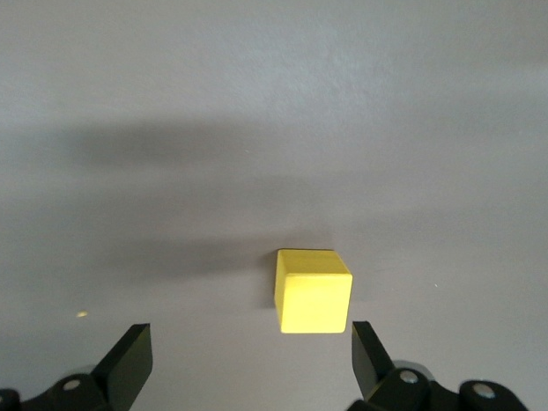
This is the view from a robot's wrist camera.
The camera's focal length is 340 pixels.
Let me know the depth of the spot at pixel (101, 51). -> About 23.2 cm
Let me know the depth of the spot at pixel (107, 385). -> About 11.3 cm
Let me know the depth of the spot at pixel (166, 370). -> About 30.5 cm
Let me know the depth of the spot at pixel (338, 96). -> About 25.5 cm
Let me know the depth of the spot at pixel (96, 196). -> About 25.8 cm
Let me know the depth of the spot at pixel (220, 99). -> About 24.8 cm
